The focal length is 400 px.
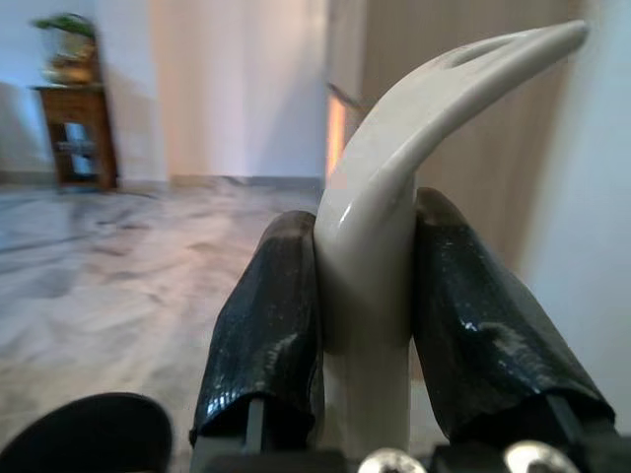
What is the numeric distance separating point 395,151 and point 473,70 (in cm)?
1.7

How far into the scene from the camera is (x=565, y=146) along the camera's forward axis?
0.927m

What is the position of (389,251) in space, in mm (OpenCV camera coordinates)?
(13, 3, 71)

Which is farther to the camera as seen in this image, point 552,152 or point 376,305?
point 552,152

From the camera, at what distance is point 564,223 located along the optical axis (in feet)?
3.147

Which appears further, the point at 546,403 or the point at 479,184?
the point at 479,184

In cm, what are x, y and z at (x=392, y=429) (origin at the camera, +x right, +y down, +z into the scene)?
(1.8, 4.6, 9.4)

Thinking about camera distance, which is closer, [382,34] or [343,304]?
[343,304]

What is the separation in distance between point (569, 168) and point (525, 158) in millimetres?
96

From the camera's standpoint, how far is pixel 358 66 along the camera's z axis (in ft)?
2.947

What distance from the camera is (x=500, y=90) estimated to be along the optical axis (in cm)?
6.1

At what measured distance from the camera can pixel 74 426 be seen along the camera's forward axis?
0.821m

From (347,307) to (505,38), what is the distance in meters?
0.053

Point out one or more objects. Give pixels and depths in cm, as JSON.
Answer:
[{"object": "dustpan", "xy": [394, 196], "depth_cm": 6.7}]

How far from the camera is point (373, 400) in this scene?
88 millimetres

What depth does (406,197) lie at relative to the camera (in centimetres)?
6.9

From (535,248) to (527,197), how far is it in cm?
14.5

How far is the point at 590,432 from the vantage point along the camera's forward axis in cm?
6.6
